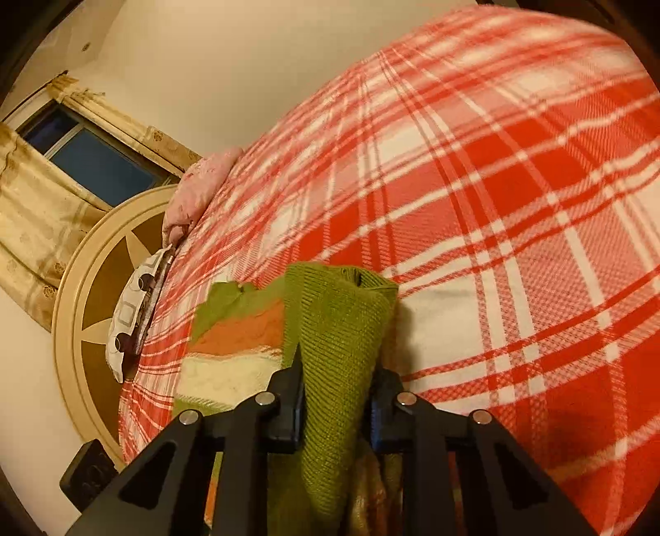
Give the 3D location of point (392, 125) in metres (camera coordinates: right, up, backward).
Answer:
(0.060, 0.161, -0.217)

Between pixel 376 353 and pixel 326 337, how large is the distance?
2.1 centimetres

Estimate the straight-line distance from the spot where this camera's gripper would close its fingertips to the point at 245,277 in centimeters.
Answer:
18.9

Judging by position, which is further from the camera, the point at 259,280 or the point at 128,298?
the point at 128,298

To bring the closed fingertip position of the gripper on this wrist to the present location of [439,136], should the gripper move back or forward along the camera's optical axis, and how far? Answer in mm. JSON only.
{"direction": "forward", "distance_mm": 32}

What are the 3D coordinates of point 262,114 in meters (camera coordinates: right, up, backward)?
(-0.488, 1.164, -1.410)

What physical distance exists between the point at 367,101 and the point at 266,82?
4.908ft

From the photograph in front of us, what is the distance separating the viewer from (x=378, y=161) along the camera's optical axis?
0.20 meters

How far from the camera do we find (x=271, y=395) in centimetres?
8.0

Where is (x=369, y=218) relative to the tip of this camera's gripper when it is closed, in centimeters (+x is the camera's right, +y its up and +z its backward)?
(2.4, 8.2, -4.5)

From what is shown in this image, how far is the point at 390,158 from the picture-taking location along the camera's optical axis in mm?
189

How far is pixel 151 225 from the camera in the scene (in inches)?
45.91

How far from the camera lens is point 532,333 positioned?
78mm

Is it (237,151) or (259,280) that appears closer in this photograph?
(259,280)

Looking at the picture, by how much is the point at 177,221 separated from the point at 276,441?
3.848 ft

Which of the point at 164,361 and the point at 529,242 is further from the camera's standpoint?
the point at 164,361

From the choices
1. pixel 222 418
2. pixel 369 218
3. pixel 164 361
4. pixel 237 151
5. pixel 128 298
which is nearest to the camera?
pixel 222 418

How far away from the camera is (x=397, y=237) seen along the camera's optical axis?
0.492ft

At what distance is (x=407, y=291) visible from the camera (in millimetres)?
131

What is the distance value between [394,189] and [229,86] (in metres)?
1.79

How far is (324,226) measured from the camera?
0.21m

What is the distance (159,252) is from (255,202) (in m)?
0.80

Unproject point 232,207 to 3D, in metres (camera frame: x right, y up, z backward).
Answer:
(-0.233, 0.174, -0.532)

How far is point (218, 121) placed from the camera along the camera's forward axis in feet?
4.49

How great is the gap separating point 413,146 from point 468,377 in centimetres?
17.3

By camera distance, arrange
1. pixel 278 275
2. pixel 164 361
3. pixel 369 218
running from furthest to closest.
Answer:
pixel 164 361, pixel 278 275, pixel 369 218

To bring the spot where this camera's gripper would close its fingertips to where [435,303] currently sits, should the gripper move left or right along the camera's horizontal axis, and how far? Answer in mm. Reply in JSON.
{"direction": "right", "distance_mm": 49}
